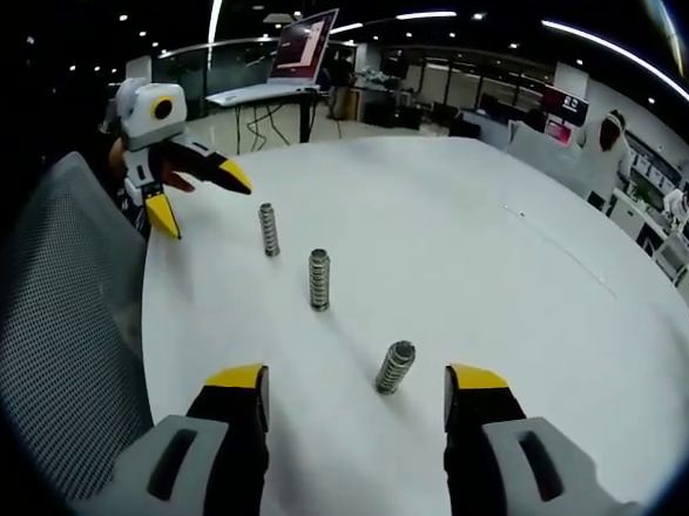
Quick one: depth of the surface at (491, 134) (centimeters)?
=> about 314.5 cm
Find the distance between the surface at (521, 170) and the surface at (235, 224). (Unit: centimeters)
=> about 89.8 cm
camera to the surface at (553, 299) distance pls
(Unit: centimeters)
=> about 22.2 cm
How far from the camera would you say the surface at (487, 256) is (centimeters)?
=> about 27.8 cm
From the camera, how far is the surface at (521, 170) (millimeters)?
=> about 679 mm
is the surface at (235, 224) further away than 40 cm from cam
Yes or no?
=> no
